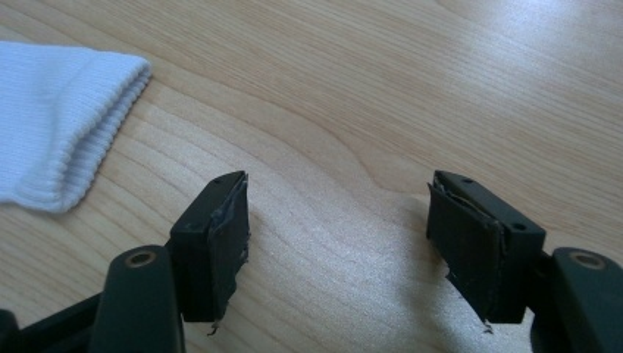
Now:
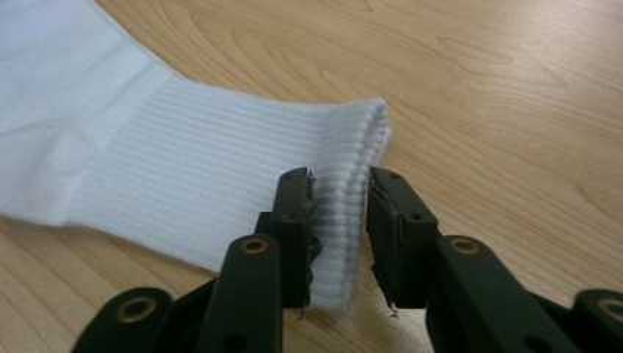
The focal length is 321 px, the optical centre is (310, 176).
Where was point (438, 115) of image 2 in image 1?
out of view
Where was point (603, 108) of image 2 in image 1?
out of view
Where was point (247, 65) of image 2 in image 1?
out of view
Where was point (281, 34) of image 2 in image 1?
out of view
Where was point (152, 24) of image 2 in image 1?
out of view
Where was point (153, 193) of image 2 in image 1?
out of view
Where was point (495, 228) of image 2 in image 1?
[371, 21]
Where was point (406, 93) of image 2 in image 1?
out of view
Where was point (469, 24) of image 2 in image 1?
out of view
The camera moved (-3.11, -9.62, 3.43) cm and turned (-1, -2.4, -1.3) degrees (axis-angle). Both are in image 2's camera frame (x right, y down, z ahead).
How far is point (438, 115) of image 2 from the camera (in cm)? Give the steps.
Same point in image 1: out of view, so can't triangulate
Estimated depth ~ 14.0 cm
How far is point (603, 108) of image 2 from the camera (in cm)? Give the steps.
Same point in image 1: out of view, so can't triangulate
Estimated depth ~ 13.9 cm
